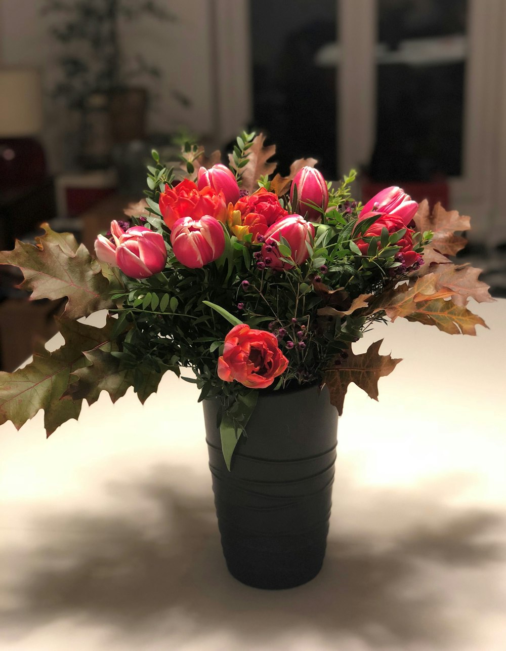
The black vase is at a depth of 132 centimetres.
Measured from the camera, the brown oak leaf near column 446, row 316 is 123 centimetres away.
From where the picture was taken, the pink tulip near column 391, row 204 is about 127 centimetres away.
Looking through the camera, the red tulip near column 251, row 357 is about 118 centimetres away.
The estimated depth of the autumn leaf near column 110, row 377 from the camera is 126 centimetres.
